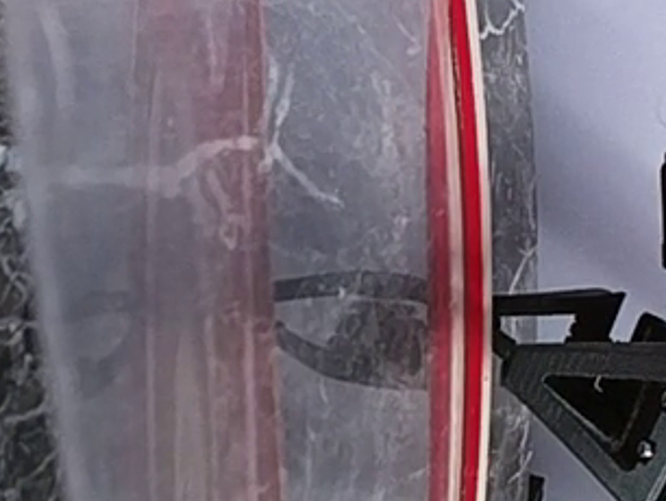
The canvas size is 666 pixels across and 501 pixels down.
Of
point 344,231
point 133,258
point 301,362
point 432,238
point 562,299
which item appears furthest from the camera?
point 562,299

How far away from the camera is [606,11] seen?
553 mm

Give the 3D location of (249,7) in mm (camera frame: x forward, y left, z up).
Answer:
(186, 20, 63)

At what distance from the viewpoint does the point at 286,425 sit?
203 mm

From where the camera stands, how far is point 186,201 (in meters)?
0.163

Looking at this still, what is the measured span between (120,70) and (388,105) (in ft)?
0.455

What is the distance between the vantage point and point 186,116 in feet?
0.536

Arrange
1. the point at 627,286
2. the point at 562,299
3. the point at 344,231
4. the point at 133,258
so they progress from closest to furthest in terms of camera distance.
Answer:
the point at 133,258 → the point at 344,231 → the point at 562,299 → the point at 627,286

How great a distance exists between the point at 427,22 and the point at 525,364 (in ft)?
0.476

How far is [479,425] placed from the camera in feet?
1.112

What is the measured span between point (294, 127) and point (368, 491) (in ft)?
0.438

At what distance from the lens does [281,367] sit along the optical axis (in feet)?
0.660

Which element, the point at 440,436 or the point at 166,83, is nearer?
the point at 166,83

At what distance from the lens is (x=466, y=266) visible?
13.06 inches

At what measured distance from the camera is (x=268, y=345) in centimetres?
19.4

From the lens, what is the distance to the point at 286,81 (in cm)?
20.2

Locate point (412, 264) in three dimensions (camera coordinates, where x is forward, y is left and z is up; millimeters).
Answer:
(293, -31, -5)

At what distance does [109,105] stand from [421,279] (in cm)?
18.3

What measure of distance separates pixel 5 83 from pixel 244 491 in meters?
0.120

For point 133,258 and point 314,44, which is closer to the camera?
point 133,258

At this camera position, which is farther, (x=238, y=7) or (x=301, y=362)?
(x=301, y=362)

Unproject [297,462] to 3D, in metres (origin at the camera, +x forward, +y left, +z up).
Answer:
(0.210, 0.010, -0.061)

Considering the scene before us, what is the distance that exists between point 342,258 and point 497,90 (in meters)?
0.244
